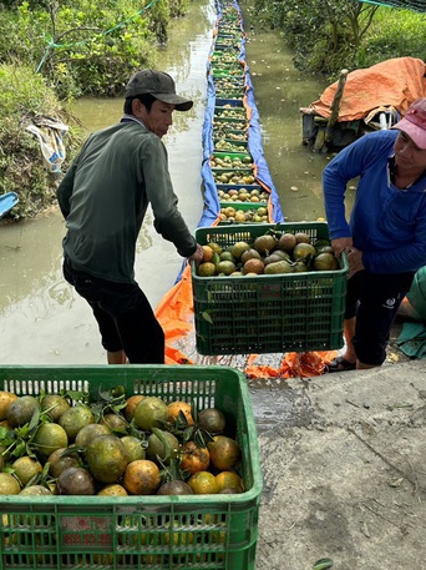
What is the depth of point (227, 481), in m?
1.977
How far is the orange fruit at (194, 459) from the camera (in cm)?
205.9
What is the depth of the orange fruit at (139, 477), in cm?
193.1
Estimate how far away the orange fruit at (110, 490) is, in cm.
188.1
